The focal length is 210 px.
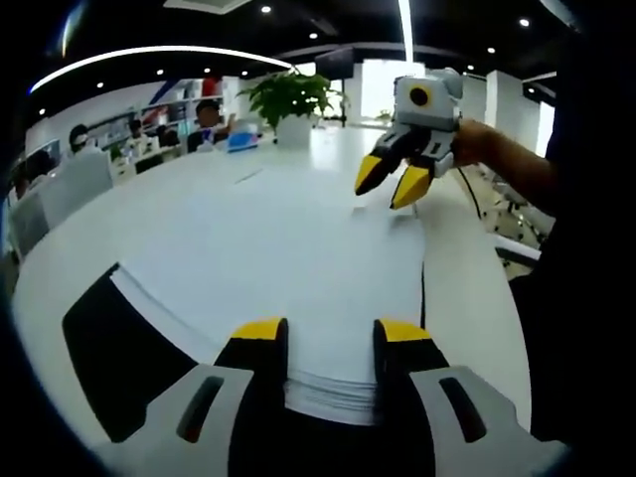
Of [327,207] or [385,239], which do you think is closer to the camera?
[385,239]

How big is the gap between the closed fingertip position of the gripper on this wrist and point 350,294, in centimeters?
3.0

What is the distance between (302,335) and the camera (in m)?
0.12

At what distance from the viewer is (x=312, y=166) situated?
463mm

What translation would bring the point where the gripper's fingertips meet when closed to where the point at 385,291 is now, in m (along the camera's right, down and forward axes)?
(0.045, -0.007, 0.024)

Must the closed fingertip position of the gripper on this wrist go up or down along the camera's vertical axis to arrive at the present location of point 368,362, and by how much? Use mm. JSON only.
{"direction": "down", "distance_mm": 22}

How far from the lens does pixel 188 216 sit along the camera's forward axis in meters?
0.26

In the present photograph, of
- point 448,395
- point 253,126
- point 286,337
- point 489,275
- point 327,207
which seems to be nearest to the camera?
point 448,395

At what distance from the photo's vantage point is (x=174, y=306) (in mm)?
125

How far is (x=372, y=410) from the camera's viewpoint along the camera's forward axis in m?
0.07

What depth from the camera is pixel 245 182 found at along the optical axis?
37.5cm

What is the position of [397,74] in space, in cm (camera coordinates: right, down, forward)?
(168.5, -384.8, 382.9)

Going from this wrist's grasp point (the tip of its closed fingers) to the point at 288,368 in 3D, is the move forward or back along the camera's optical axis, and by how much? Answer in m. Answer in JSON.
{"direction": "back", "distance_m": 0.027}

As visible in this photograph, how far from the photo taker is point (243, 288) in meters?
0.15

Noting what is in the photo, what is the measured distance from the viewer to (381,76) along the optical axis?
12.915 ft

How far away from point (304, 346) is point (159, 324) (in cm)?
11.1

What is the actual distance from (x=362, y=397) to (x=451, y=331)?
75 millimetres

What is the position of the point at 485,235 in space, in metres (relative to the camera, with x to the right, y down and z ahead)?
(0.204, 0.003, 0.216)

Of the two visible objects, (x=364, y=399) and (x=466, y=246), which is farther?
(x=466, y=246)

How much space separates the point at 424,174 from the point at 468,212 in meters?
0.16

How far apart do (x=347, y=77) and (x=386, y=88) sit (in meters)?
3.31

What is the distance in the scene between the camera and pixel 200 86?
3.69 m

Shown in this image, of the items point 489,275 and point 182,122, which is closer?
point 489,275

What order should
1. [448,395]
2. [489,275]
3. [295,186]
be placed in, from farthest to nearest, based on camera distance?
[295,186] > [489,275] > [448,395]

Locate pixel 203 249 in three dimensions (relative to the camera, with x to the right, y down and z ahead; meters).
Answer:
(-0.128, 0.018, 0.190)

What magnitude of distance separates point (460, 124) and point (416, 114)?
0.219 ft

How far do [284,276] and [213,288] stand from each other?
0.197 feet
